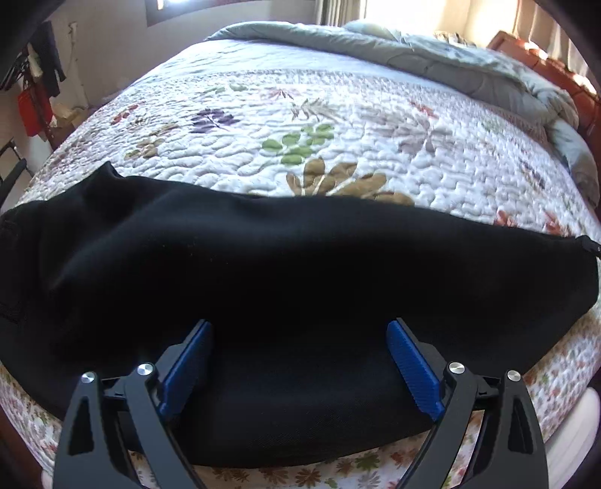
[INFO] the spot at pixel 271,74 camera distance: 0.409 m.
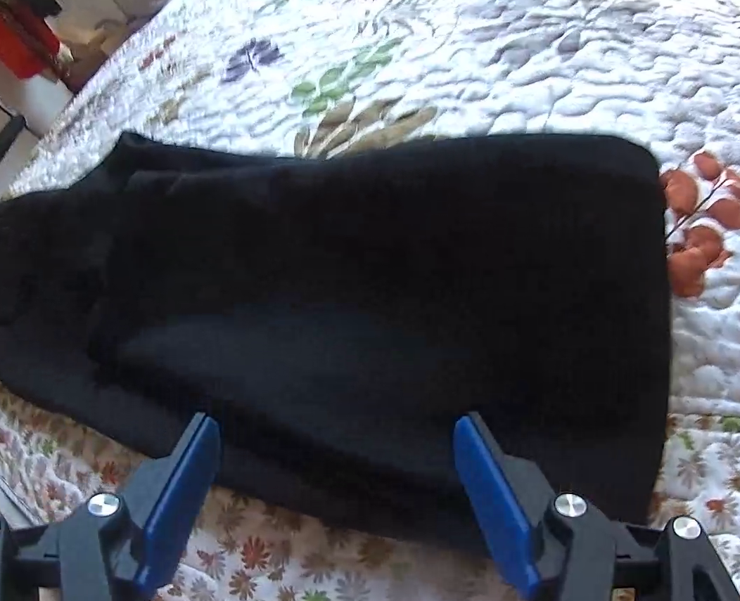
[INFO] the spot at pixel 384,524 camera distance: 0.136 m.
